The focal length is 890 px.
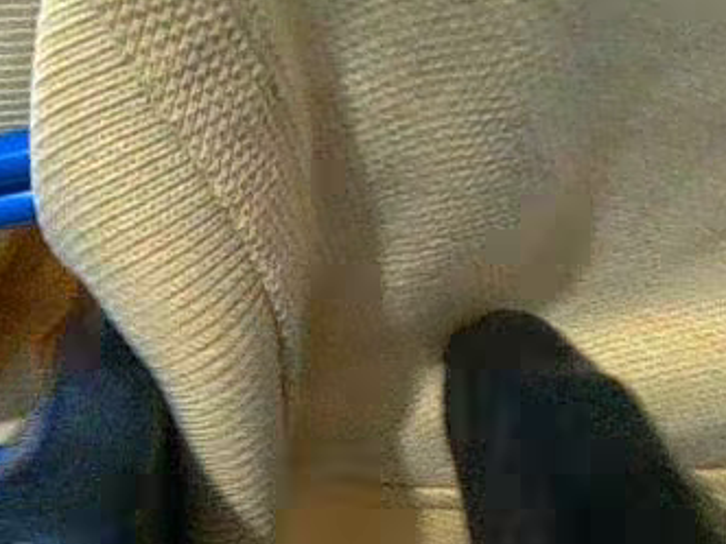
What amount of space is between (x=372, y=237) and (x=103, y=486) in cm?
3.6

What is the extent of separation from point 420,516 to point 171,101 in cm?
6.6

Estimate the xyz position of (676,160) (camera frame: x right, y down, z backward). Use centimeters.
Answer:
(3.1, -1.1, -9.3)

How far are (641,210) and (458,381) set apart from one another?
1.06 inches

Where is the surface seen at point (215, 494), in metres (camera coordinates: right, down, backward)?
(-0.012, 0.018, -0.070)

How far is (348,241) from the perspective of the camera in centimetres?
8.3

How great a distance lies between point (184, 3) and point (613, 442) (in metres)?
0.047

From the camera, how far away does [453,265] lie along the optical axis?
0.297 feet

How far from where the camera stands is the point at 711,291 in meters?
0.100

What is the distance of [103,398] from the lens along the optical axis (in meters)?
0.066

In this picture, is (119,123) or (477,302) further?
(477,302)

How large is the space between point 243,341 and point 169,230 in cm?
1.0

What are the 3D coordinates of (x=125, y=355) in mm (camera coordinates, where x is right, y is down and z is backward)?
(-19, 7, -70)

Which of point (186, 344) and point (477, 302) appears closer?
point (186, 344)

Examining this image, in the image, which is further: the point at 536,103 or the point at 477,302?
the point at 477,302

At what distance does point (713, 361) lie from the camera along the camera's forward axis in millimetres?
101

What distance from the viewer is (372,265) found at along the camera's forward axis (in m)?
0.087

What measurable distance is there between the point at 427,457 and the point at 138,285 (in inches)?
2.07

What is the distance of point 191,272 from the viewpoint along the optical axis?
0.212ft

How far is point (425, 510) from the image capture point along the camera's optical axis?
0.108 meters

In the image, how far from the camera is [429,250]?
0.288ft
